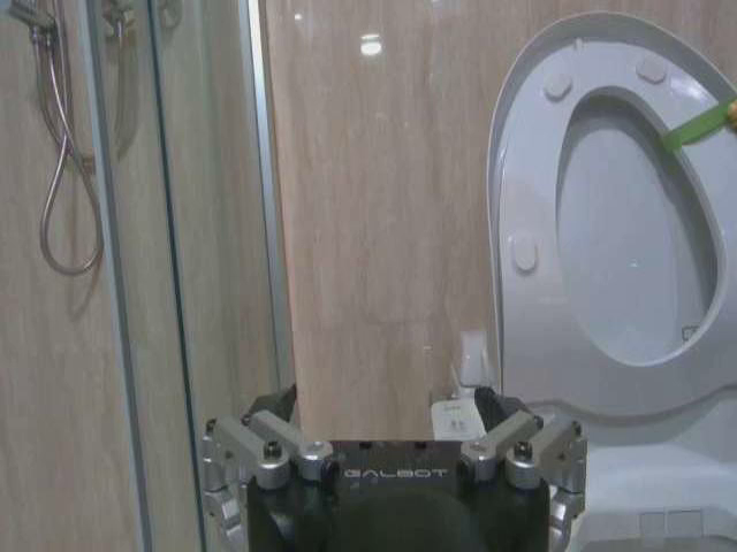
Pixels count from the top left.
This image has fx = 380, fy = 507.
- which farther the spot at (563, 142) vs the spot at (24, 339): The spot at (24, 339)
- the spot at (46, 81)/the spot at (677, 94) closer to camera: The spot at (677, 94)
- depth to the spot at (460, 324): 83.2cm
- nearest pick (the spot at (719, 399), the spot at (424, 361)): The spot at (719, 399)
